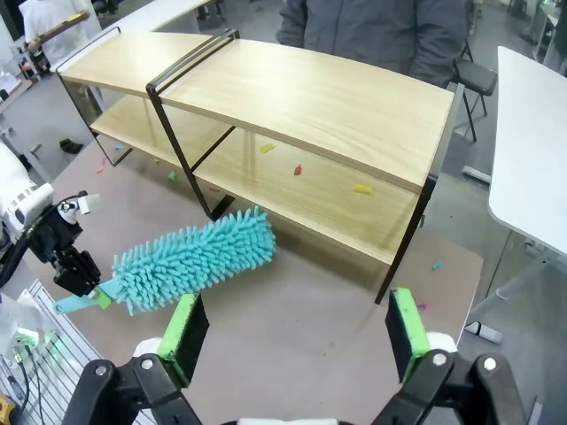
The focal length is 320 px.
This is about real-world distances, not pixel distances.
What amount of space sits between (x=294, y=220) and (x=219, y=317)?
8.84 inches

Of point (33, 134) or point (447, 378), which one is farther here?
point (33, 134)

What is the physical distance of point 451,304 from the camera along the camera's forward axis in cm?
51.6

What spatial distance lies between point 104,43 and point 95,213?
0.41 meters

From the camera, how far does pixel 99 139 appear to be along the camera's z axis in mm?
806

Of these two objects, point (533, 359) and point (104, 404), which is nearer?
point (104, 404)

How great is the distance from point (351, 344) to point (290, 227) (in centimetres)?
25.2

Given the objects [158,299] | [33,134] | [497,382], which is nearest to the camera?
[497,382]

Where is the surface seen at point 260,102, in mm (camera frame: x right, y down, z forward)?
(-22, -146, 374)

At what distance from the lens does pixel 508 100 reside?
34.13 inches

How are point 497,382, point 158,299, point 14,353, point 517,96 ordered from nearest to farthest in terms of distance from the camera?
point 497,382
point 158,299
point 14,353
point 517,96

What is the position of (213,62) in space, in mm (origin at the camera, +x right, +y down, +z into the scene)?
(-99, -245, 447)

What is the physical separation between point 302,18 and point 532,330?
1.62 m

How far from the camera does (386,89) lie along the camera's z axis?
0.37m

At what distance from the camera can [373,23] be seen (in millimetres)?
599

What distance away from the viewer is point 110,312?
0.57 metres

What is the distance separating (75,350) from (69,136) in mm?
1934

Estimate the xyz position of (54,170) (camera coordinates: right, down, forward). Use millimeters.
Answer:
(-1494, -347, 1779)

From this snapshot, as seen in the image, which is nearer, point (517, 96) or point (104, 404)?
point (104, 404)

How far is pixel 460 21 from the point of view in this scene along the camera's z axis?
50.6 cm

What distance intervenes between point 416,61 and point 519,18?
444.9 cm

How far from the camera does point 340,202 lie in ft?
1.62

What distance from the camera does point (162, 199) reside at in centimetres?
69.8
